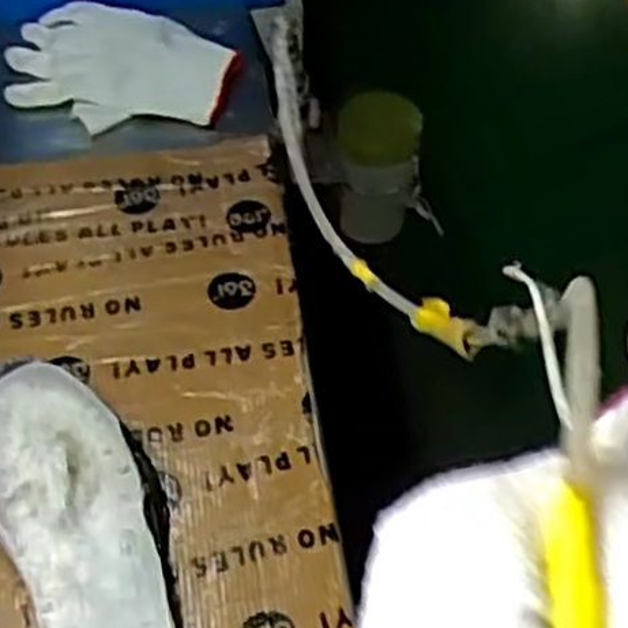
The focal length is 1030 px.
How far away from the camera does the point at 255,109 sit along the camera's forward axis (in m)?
0.894

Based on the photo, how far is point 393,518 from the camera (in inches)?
9.74

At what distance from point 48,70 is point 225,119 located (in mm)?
156

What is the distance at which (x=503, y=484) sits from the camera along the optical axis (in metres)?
0.233

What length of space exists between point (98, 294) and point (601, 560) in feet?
1.889

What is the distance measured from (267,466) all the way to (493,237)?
81.8 cm

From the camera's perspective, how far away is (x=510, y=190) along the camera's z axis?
4.564 feet

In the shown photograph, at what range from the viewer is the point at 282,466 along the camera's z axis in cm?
66.3

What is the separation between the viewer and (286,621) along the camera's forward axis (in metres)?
0.598

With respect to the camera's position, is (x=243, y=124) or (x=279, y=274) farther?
(x=243, y=124)

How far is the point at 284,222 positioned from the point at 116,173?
142mm

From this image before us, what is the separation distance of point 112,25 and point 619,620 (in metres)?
0.773

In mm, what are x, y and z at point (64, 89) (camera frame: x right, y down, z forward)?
(-209, -188, 868)

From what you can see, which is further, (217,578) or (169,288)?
(169,288)

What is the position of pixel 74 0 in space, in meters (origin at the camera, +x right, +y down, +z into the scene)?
(-0.213, -0.278, 0.923)

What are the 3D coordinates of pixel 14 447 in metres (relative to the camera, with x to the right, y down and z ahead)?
(-0.185, 0.083, 0.630)

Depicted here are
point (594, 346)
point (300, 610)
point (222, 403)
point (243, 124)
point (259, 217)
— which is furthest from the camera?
point (243, 124)

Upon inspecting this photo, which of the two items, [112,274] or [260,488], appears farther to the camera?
[112,274]

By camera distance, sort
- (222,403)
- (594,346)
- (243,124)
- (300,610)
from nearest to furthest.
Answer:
(594,346), (300,610), (222,403), (243,124)

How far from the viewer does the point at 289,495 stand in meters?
0.648

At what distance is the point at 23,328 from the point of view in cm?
72.3

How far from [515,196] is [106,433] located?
35.16 inches

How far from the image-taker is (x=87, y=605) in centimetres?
56.4
